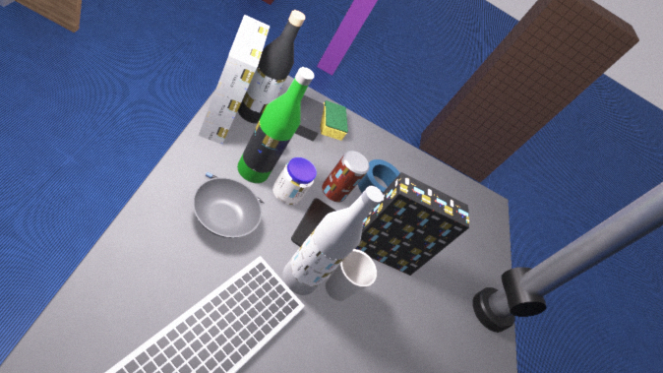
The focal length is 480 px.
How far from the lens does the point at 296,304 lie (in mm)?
914

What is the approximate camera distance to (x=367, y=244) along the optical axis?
1055 millimetres

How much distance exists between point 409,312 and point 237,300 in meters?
0.390

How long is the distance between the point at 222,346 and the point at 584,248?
689mm

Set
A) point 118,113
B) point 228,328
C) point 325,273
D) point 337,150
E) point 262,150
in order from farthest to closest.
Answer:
point 118,113 → point 337,150 → point 262,150 → point 325,273 → point 228,328

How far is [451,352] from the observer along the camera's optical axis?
103.5cm

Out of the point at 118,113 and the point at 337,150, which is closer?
the point at 337,150

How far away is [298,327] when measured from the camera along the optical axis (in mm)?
908

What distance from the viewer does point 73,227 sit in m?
1.658

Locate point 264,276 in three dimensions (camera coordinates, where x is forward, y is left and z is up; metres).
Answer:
(0.919, 0.130, -0.171)

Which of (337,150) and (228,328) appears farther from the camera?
(337,150)

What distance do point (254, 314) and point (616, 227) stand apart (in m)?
0.667

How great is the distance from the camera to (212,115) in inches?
40.14

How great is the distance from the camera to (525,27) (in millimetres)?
2266

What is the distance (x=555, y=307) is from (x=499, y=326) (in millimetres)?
1708

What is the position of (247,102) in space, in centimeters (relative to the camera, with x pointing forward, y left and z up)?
(113.1, 20.3, 20.1)

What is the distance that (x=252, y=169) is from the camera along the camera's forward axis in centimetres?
102.8
